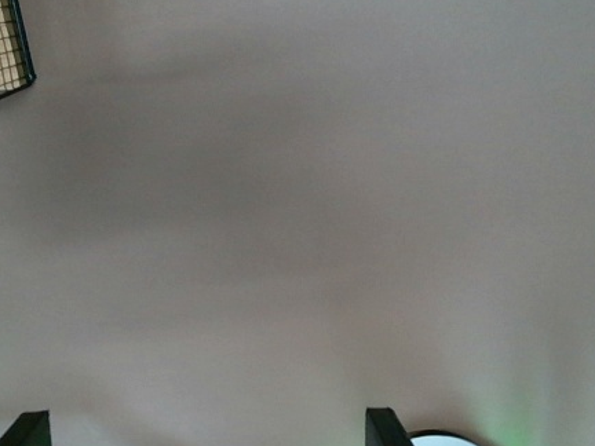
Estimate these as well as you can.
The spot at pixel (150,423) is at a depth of 709mm.
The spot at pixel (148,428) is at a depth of 713mm.
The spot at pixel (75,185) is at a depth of 554mm.
